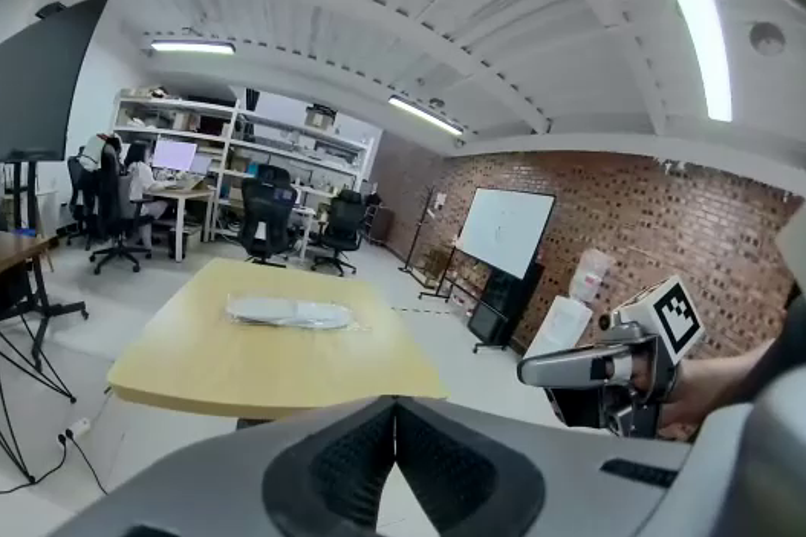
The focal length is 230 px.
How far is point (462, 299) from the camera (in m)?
2.98
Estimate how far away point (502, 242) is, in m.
2.39
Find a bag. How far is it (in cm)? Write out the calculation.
Pixel: (294, 311)
Edge pixels: (226, 307), (350, 318)
Span in the image = √((350 - 226)² + (318 - 307)²) = 124 px
Physical span ≈ 30.3 cm
Depth = focal length · physical span / span in the image = 230 · 30.3 / 124 = 56.2 cm
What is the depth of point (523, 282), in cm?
216.7
